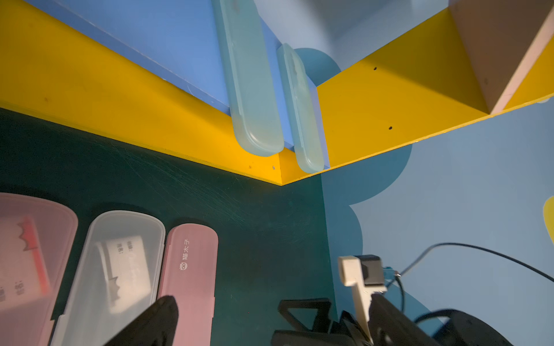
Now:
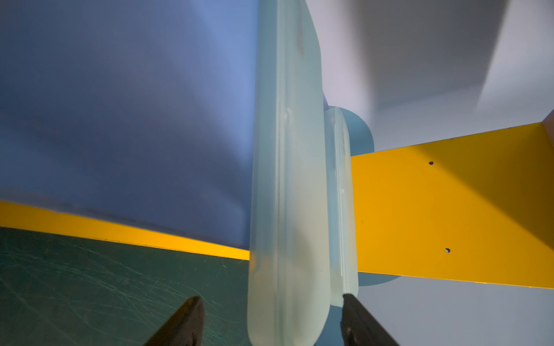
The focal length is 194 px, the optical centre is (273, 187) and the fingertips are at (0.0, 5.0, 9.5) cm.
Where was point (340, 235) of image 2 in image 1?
[296, 122]
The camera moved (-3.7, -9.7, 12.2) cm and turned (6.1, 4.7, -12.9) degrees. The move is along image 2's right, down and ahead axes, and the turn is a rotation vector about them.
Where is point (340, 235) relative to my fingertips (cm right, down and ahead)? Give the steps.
Same point in image 1: (296, 122)
Lens distortion: small, but non-square pixels can throw off triangulation
Estimated depth ≈ 19.3 cm
Right of the camera ≈ 6.6 cm
Down from the camera ≈ 4.4 cm
Offset = (right, down, depth) - fingertips = (6.6, 4.4, 19.3) - (0.0, 5.0, 9.5) = (6.6, -0.6, 9.8) cm
If I closed now, would that point be between the fingertips? no
